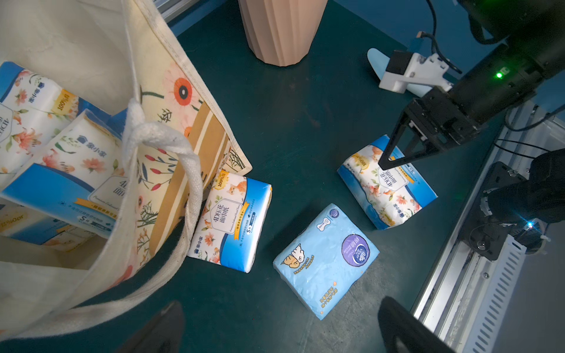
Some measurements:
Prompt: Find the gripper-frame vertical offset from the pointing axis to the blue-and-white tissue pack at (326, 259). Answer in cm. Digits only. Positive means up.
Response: -13.3

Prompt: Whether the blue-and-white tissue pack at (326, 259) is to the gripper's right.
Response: yes

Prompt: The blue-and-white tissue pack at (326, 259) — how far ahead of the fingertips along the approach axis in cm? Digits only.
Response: 15.1

